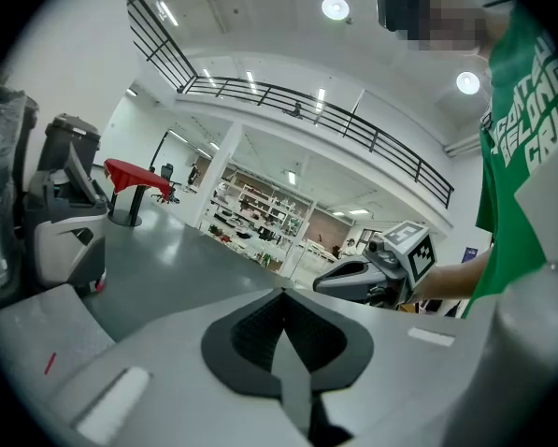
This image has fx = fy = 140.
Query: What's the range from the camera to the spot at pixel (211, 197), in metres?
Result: Roughly 2.746 metres.
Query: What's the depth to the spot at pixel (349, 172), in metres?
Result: Roughly 2.424 metres.
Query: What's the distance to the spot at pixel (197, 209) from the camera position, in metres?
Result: Roughly 2.650 metres.
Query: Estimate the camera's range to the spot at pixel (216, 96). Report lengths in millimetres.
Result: Roughly 2679 millimetres.
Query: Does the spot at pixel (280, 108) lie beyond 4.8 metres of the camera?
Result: Nope.
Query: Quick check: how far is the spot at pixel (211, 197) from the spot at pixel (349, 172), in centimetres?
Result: Roughly 276.5 centimetres.
